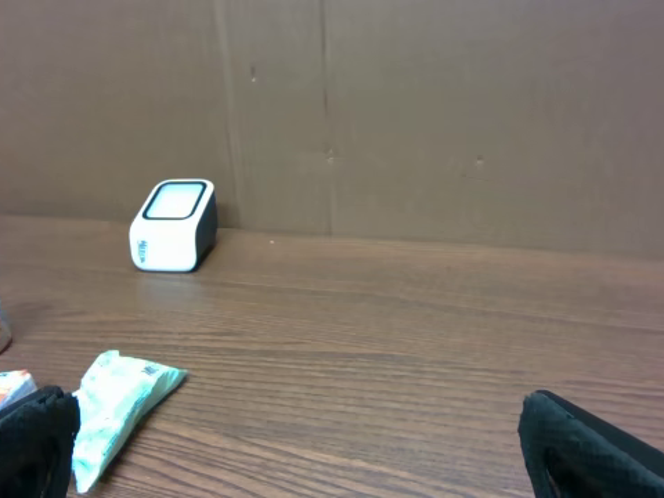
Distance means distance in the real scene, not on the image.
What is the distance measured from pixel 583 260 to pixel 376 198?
0.268m

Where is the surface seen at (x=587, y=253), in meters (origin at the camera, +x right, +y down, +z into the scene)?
(0.322, 0.006, 0.583)

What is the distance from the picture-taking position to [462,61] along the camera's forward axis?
20.87 inches

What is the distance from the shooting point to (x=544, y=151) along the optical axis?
21.67 inches

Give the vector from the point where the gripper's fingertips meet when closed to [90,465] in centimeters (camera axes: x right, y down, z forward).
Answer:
(-14.9, 10.4, 18.2)

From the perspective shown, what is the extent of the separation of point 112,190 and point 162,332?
15.87 inches

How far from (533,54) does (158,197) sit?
0.491m

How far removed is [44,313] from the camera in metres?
0.485

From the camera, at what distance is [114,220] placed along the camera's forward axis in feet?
2.479

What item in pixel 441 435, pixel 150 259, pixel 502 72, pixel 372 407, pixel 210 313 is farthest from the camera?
pixel 150 259

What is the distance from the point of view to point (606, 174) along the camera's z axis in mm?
543

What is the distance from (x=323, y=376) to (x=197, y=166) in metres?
0.424

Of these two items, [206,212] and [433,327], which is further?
[206,212]

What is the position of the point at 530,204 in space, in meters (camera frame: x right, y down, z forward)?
(0.250, -0.057, 0.580)

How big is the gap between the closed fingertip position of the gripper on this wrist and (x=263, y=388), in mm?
294

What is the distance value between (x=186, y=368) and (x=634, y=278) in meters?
0.496

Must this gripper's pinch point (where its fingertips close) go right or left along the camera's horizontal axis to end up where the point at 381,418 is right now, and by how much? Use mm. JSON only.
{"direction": "right", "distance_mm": 42}

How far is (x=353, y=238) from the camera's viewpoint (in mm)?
652

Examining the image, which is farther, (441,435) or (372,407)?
(372,407)

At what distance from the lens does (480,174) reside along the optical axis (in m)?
0.579

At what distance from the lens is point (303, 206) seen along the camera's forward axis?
658mm

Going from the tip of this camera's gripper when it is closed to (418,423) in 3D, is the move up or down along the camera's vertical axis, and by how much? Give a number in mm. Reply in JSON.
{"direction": "down", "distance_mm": 95}

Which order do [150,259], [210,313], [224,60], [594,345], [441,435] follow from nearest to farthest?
1. [441,435]
2. [594,345]
3. [210,313]
4. [150,259]
5. [224,60]

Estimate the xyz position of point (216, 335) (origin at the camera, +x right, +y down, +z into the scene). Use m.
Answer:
(-0.115, 0.086, 0.440)

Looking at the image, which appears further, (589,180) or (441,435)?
(589,180)

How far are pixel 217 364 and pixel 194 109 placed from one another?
1.312ft

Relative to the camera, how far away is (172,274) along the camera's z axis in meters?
0.562
